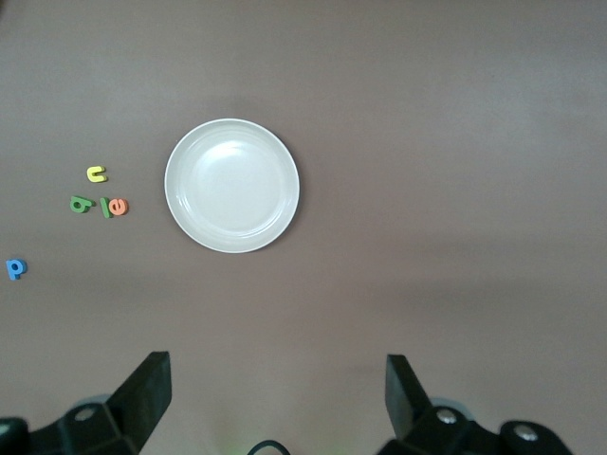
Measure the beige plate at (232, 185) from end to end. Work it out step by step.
Physical size ≈ 20.1 cm
Edges: (164, 186), (300, 186)
Apparent size = 300 - 164 = 136 px
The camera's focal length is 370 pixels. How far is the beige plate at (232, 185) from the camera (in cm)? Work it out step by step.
Distance from the camera = focal length · physical size / apparent size = 370 · 20.1 / 136 = 54.7 cm
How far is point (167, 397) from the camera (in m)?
0.15
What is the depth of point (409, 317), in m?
0.60
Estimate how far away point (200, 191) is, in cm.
56.4
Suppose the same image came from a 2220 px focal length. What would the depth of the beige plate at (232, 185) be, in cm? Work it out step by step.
Distance from the camera = focal length · physical size / apparent size = 2220 · 20.1 / 136 = 328.1 cm
